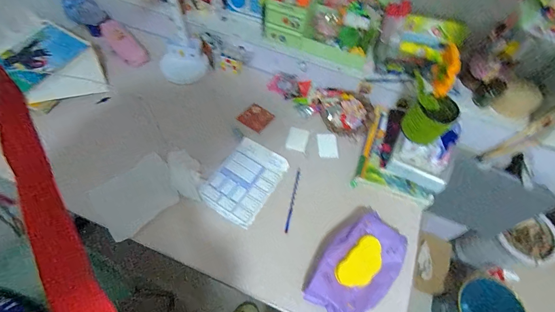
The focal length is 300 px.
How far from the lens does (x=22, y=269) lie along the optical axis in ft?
1.22

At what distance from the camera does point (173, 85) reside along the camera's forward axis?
2.978 ft

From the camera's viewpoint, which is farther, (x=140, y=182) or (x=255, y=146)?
(x=255, y=146)

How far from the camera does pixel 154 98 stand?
89.8cm

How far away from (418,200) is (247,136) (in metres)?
0.45

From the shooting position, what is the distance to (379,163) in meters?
0.75

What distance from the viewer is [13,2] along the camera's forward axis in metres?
0.87

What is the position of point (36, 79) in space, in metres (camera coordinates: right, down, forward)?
(-0.614, -0.196, 0.762)

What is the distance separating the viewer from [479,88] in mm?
745

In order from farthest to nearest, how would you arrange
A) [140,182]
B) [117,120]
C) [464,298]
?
[464,298], [117,120], [140,182]

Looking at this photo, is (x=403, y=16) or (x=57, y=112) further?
(x=57, y=112)

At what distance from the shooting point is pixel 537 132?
2.331ft

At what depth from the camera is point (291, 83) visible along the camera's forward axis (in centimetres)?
88.8

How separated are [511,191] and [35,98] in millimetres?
1293

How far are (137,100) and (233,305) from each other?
87.9 centimetres

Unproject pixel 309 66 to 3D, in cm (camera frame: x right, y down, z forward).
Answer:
(9.1, -25.3, 84.5)

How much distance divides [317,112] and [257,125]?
0.569ft

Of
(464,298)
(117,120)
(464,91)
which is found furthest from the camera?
(464,298)

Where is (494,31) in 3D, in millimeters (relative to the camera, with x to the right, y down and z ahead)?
(502, -289, 692)

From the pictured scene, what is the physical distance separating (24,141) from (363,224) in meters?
0.56

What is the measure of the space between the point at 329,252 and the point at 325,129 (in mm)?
342

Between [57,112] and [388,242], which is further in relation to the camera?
[57,112]

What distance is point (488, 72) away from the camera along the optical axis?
697 millimetres
